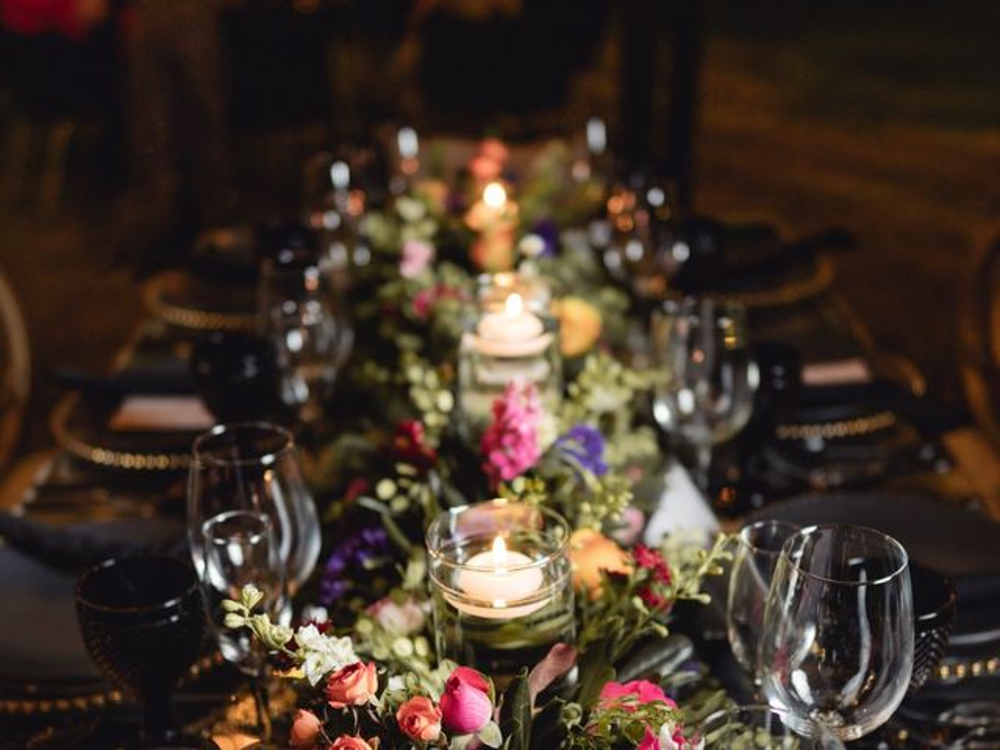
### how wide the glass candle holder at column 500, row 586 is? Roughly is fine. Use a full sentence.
A grasp on the glass candle holder at column 500, row 586 requires a jaw opening of about 0.1 m.

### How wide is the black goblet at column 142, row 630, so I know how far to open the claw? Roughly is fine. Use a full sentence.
The breadth of the black goblet at column 142, row 630 is about 0.1 m.

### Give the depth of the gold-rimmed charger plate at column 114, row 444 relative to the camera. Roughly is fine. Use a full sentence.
The gold-rimmed charger plate at column 114, row 444 is at a depth of 2.0 m.

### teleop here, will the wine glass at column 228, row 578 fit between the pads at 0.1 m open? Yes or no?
yes

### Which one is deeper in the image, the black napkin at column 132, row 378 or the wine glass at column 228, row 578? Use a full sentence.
As for the wine glass at column 228, row 578 and the black napkin at column 132, row 378, the farther away is the black napkin.

